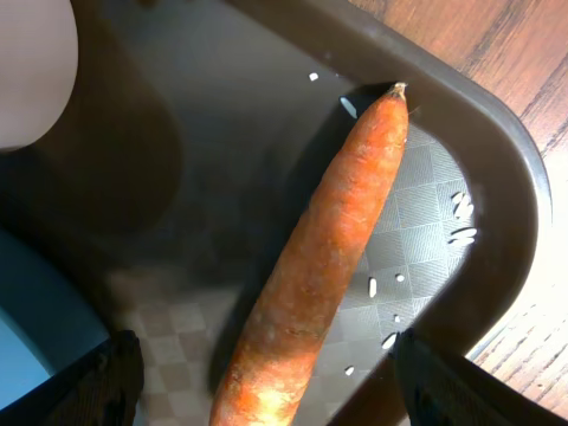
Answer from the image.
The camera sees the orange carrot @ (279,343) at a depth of 112 mm.
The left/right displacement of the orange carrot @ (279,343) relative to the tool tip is 5 mm to the right.
